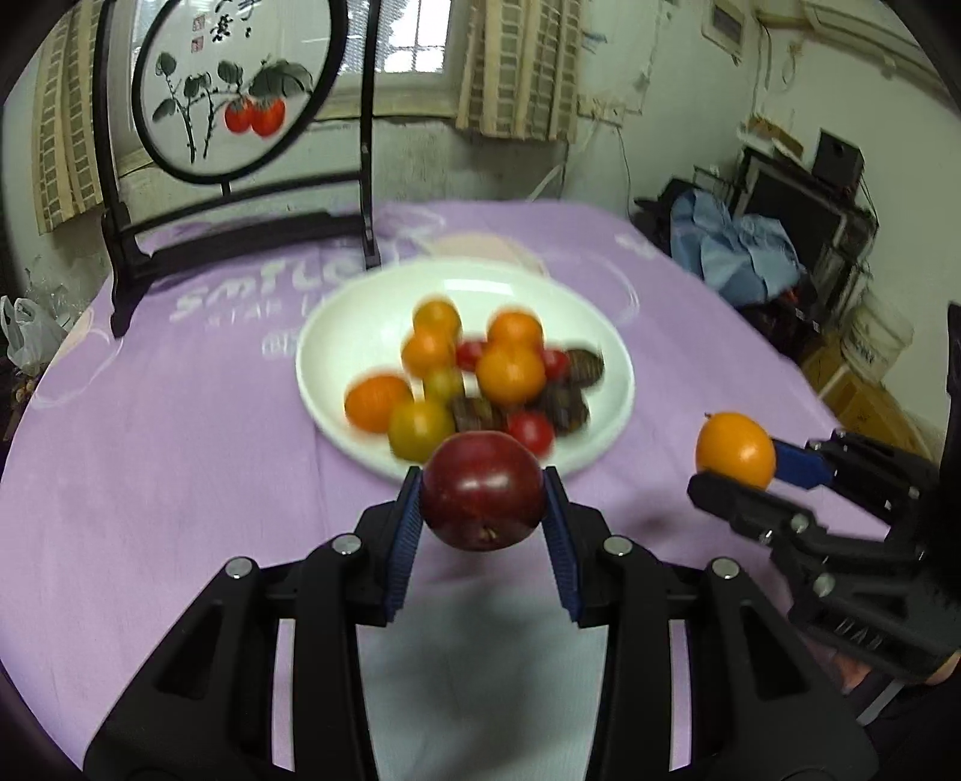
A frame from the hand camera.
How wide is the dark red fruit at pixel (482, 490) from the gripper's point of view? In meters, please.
0.036 meters
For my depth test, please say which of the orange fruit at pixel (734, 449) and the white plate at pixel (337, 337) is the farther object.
The white plate
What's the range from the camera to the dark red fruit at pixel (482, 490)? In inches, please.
3.8 inches
